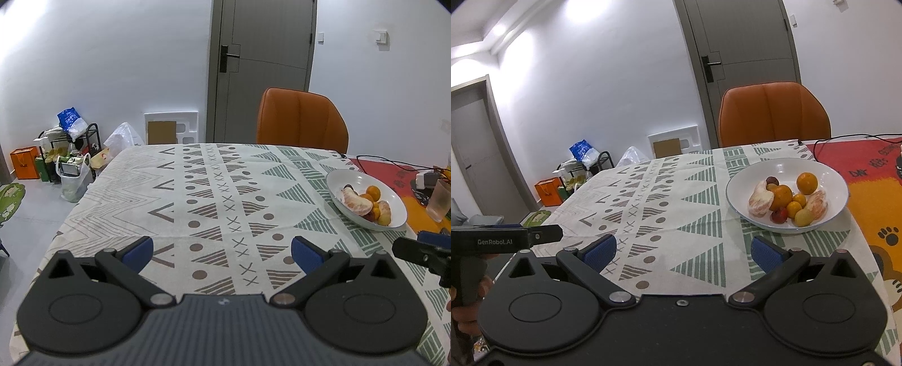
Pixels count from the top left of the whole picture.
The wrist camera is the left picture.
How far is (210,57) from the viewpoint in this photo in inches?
55.61

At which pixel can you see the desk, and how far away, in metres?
[197, 197], 0.369 metres

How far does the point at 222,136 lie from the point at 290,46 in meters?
1.014

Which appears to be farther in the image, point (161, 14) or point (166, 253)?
point (161, 14)

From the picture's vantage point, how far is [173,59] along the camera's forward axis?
4.553 feet

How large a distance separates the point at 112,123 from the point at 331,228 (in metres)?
1.825

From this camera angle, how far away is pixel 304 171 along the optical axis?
0.481m

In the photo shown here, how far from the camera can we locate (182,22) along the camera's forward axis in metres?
1.224

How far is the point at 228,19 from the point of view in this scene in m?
1.244

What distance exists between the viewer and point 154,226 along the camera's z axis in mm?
306

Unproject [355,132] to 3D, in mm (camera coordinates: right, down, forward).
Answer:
(843, -357, 1110)

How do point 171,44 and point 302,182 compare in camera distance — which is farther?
point 171,44

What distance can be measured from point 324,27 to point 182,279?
190.7 cm

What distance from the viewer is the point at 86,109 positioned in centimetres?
147.1

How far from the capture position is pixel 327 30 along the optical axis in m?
1.146

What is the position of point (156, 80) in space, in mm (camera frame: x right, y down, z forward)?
(-541, -867, 1460)

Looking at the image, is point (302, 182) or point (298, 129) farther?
point (298, 129)

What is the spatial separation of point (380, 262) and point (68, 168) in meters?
1.806

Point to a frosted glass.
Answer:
(441,200)
